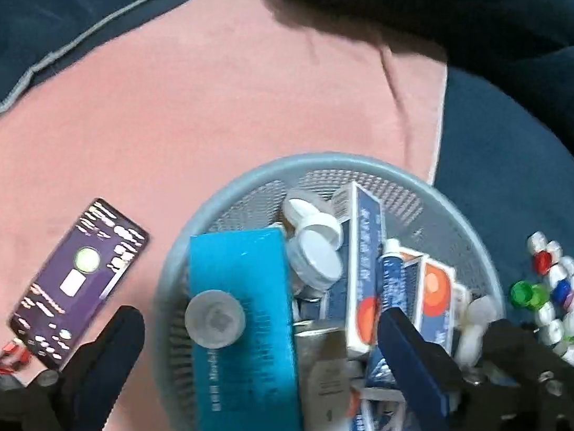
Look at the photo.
Query: Check whether the width of the grey cap is under 2 inches. Yes or no?
Result: Yes.
Query: Compute the depth of the grey cap in camera coordinates. [inches] Spell it out.
Result: Six inches.
Query: i need the depth for the teal box
[inches] Spell it out.
Result: Seven inches.
